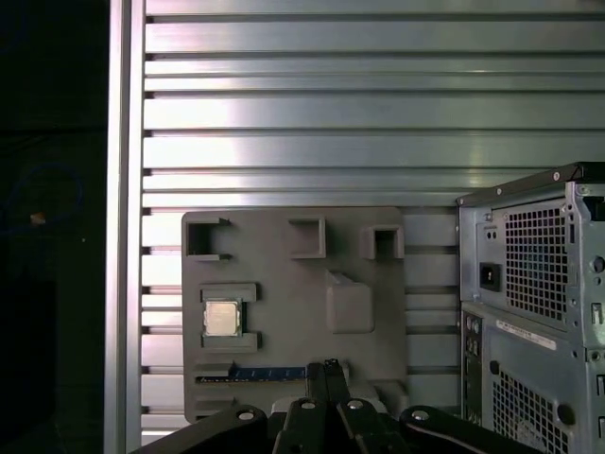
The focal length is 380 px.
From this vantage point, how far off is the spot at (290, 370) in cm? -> 35.7 cm
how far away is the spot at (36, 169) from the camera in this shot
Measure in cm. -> 123.9 cm
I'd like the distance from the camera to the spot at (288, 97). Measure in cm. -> 38.2 cm
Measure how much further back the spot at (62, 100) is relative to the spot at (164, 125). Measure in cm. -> 86.6 cm
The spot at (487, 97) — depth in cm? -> 38.0 cm
